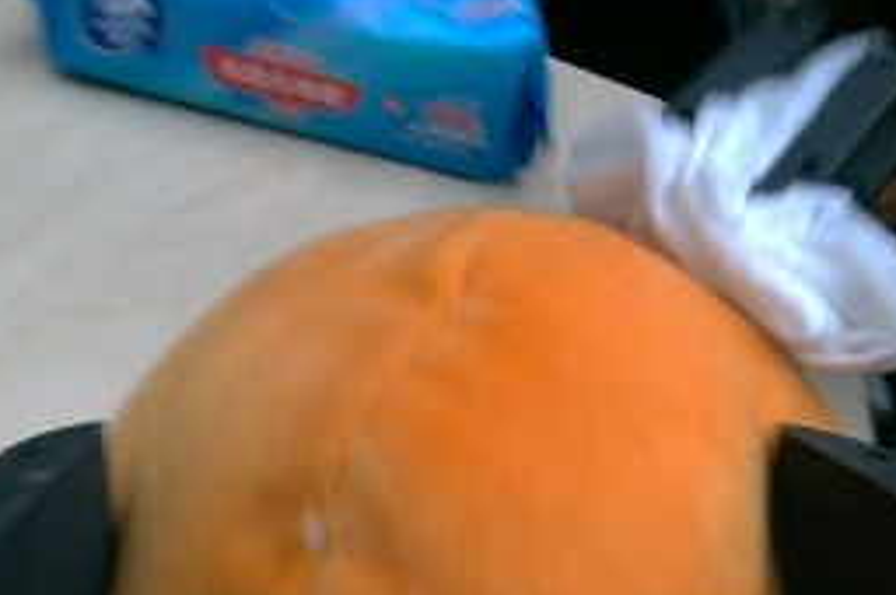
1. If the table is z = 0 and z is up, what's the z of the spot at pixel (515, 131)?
0.023 m.
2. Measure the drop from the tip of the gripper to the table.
0.074 m.
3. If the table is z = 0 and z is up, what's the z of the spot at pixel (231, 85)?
0.017 m.
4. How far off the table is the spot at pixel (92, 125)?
0.000 m.
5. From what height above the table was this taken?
0.159 m.
